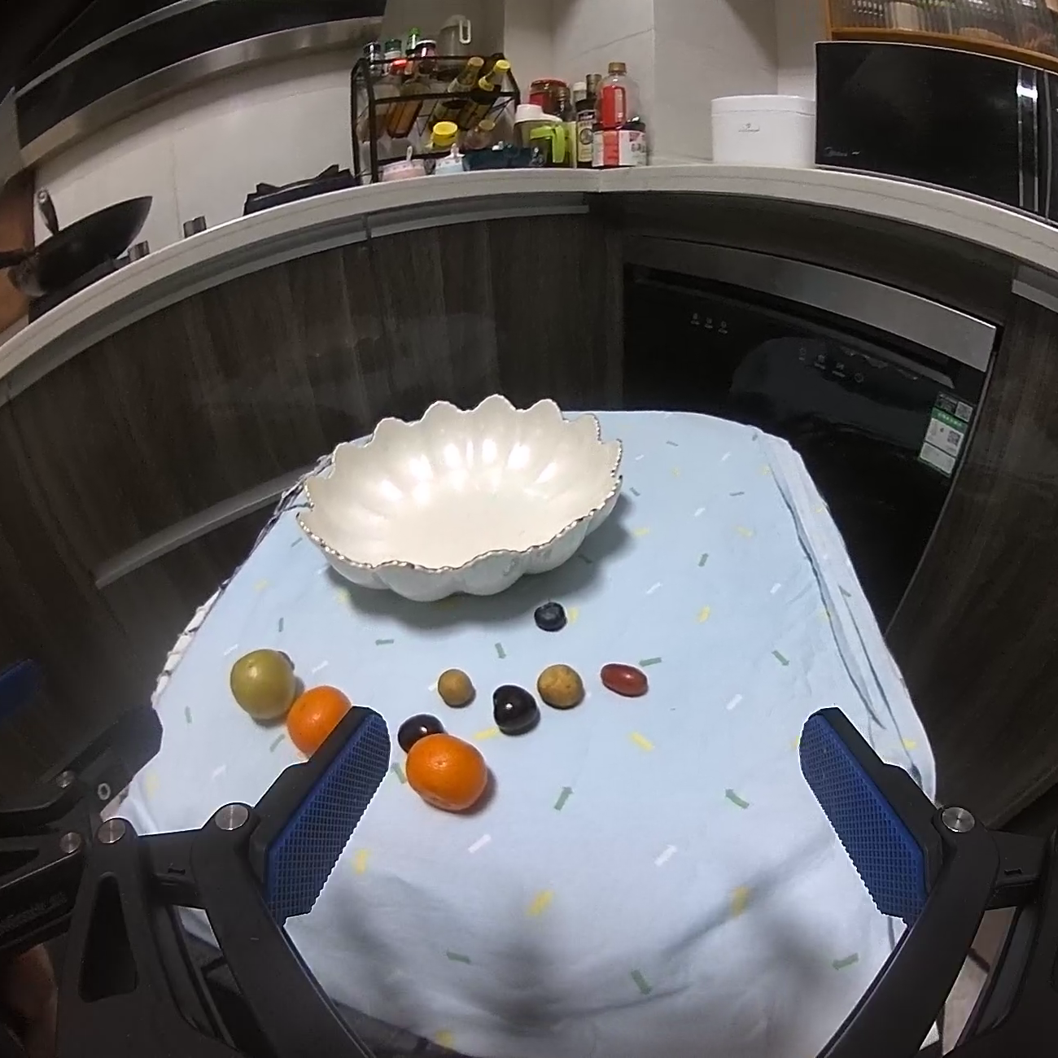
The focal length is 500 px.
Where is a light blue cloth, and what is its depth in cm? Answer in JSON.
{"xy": [629, 855], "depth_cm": 22.4}
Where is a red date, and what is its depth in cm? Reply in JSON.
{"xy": [622, 678], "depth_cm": 30.8}
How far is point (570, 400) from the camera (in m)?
0.887
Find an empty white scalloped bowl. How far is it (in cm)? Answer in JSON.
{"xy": [466, 505], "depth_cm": 47.5}
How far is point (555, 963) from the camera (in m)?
0.180
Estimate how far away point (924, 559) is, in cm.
50.1
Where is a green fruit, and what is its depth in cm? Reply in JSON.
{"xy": [263, 684], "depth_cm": 26.7}
